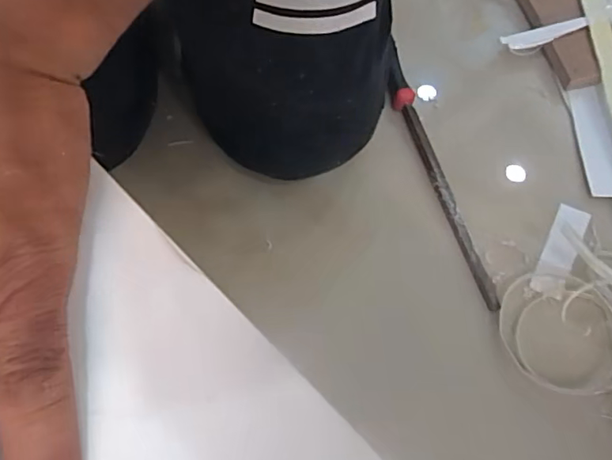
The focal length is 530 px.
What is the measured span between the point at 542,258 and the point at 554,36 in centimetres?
22.8

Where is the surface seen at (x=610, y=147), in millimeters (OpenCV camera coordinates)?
(277, -75, 471)

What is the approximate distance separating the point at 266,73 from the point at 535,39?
12.07 inches

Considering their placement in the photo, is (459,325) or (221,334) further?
(459,325)

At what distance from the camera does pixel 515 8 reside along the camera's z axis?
1.862ft

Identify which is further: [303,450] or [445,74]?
[445,74]

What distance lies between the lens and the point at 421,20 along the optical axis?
0.570 meters

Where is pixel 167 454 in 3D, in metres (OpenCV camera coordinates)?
(-0.034, 0.055, 0.131)

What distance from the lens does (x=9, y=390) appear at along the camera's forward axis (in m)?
0.119

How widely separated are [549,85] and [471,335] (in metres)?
0.269

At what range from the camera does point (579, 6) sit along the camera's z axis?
0.512 meters

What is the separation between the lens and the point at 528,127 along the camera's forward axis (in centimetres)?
52.0

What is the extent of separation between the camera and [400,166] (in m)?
0.477

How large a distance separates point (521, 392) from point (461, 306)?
3.04 inches

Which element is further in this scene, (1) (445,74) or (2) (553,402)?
(1) (445,74)

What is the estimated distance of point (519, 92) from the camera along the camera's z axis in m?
0.533

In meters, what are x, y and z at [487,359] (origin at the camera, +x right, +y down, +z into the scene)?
(0.141, 0.101, 0.409)

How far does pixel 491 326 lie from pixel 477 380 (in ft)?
0.145

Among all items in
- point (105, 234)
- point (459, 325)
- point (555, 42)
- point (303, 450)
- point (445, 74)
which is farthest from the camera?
point (445, 74)

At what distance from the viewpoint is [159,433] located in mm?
133

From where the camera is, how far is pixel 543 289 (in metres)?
0.430

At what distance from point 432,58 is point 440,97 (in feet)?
0.141

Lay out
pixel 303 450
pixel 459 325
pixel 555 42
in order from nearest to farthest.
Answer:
pixel 303 450 → pixel 459 325 → pixel 555 42
